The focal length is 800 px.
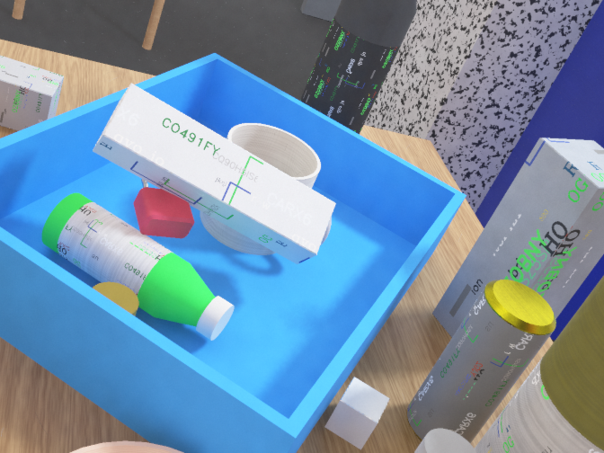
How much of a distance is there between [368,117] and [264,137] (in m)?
1.422

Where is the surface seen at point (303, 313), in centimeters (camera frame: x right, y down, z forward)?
(0.1, 7.2, 66.8)

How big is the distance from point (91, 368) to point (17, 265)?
3.13 inches

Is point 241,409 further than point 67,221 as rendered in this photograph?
No

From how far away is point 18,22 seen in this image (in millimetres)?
2266

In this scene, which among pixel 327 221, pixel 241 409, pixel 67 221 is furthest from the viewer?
pixel 327 221

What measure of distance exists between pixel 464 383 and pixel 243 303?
189 mm

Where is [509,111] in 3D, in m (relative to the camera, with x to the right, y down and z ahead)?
(0.468, -0.261, 1.829)

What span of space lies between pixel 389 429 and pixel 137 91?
0.311 meters

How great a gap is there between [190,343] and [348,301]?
0.168m

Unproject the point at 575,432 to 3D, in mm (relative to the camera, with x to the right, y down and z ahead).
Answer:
(143, 108, 424)

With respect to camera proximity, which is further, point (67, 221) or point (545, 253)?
point (545, 253)

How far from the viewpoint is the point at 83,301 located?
48.7cm

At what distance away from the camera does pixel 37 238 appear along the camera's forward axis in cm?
62.1

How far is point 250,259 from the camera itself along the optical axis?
2.299 ft

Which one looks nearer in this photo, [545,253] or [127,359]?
[127,359]

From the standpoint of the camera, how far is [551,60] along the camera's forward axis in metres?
1.769

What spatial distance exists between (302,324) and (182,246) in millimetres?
122

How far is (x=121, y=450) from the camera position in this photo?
1.551 feet

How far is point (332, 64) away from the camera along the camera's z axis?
32.99 inches

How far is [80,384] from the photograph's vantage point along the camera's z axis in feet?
1.699

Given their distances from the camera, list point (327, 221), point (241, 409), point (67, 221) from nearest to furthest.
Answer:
point (241, 409)
point (67, 221)
point (327, 221)

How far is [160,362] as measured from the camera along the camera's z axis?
47.9cm
